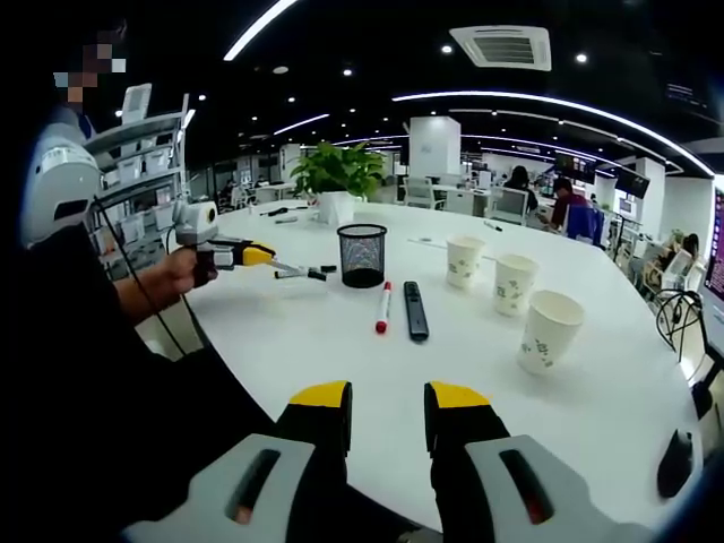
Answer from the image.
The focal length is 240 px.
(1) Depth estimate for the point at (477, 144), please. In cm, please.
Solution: 536.2 centimetres
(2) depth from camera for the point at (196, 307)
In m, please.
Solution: 0.349 metres
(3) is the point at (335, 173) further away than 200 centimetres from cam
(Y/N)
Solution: N
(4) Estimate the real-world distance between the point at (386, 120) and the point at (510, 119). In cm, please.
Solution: 322.4 centimetres
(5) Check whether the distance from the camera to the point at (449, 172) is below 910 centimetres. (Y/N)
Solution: Y
